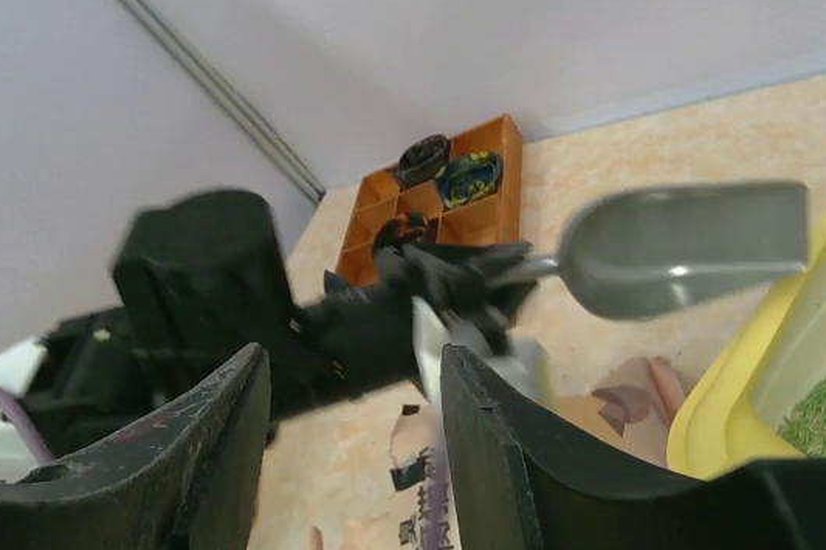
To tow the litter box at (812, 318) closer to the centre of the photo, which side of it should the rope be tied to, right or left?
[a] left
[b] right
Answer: a
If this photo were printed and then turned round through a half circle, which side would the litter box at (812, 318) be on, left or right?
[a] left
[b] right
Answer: a
